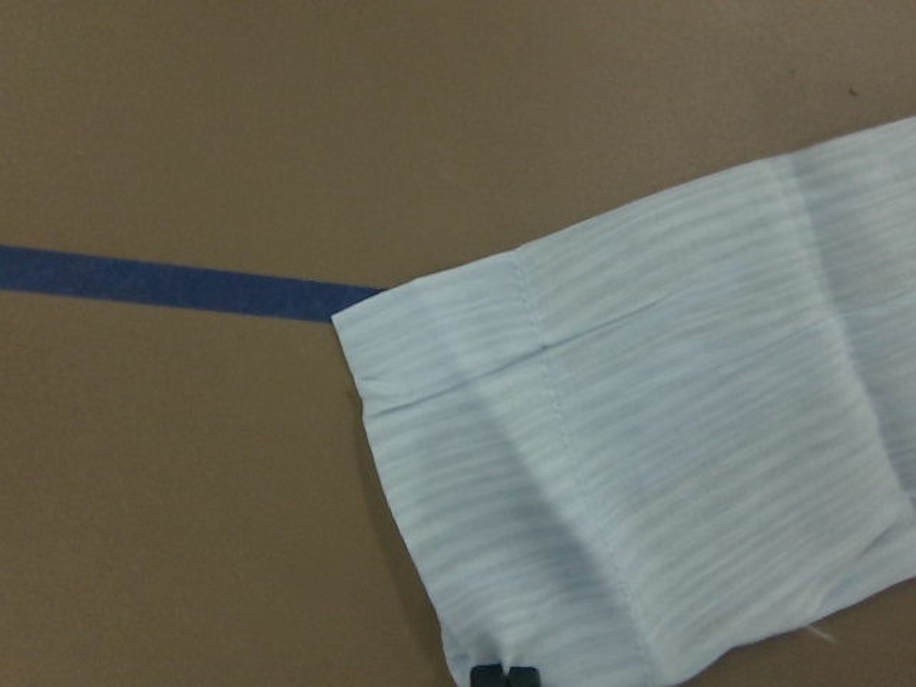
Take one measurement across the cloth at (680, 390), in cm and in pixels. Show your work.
True size: about 11.8 cm
Endpoints: (616, 211), (767, 634)
Apparent size = sqrt((767 - 616)^2 + (634 - 211)^2) = 449 px
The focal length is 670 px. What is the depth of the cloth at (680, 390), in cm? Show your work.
Distance from the camera = focal length * true size / apparent size = 670 * 11.8 / 449 = 17.6 cm
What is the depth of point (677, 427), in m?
0.175
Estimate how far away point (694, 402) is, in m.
0.176
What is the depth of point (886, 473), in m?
0.186
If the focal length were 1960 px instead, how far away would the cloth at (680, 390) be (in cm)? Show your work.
Distance from the camera = focal length * true size / apparent size = 1960 * 11.8 / 449 = 51.5 cm
